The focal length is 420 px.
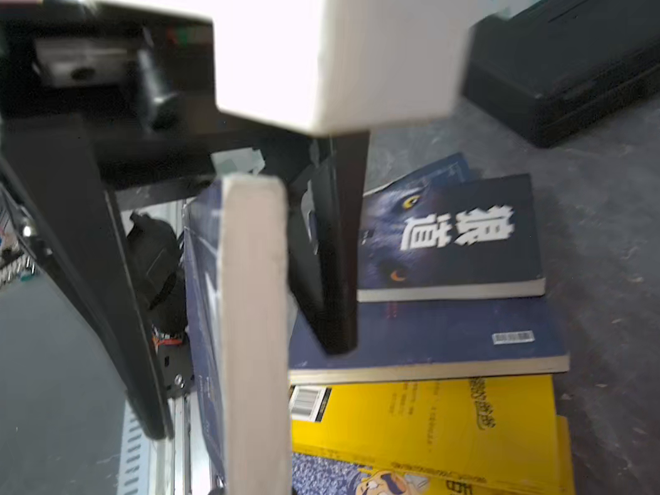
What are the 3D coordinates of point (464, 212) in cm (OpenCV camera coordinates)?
(12.7, -3.0, 44.6)

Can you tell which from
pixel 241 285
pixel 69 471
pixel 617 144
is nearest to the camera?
pixel 241 285

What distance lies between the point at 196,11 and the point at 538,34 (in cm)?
55.2

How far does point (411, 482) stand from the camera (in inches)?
11.47

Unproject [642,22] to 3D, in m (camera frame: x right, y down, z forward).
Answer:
(0.293, -0.198, 0.484)

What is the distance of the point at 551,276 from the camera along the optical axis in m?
0.410

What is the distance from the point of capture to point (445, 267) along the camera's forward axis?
397 mm

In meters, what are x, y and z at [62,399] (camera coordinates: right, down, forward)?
(-0.351, 0.185, 0.489)

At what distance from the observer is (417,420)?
12.52 inches

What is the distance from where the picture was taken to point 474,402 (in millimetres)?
318

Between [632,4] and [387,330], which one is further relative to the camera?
[632,4]

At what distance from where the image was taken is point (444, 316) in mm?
372

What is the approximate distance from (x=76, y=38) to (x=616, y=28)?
1.765 ft

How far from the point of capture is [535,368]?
321 mm

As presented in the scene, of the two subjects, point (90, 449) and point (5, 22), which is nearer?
point (5, 22)

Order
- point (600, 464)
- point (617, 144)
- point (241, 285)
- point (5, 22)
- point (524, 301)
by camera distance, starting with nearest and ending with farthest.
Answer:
point (241, 285) → point (5, 22) → point (600, 464) → point (524, 301) → point (617, 144)

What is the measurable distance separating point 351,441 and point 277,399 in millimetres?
272

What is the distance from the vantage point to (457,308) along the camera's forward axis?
0.376 m

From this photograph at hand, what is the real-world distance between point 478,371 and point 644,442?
4.10 inches

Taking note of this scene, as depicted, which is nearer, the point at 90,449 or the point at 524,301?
the point at 524,301

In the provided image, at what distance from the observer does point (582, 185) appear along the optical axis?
18.24 inches

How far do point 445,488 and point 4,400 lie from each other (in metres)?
0.596

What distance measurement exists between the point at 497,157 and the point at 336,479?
380 mm
